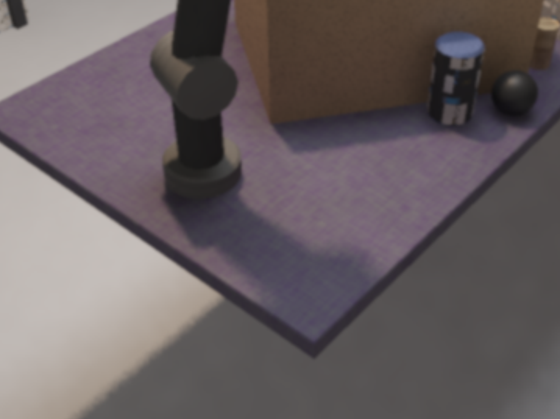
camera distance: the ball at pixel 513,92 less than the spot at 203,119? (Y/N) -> N
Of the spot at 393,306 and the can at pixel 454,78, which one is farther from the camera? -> the spot at 393,306
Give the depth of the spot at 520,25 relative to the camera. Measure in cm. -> roughly 115.9 centimetres
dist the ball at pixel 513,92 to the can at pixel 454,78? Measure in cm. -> roughly 9.6 centimetres
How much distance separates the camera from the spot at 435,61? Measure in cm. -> roughly 112.2 centimetres
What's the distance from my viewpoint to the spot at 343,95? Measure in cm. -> roughly 117.5 centimetres
